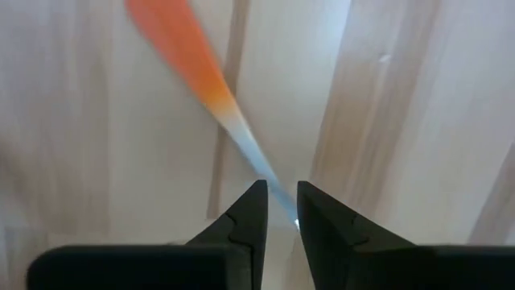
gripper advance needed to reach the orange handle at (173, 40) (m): 0.020
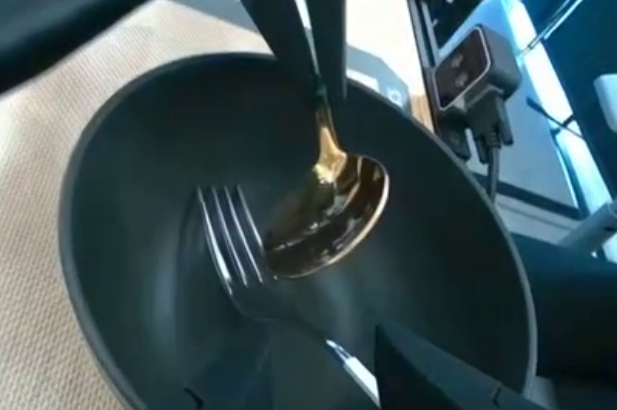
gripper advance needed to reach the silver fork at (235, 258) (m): 0.108
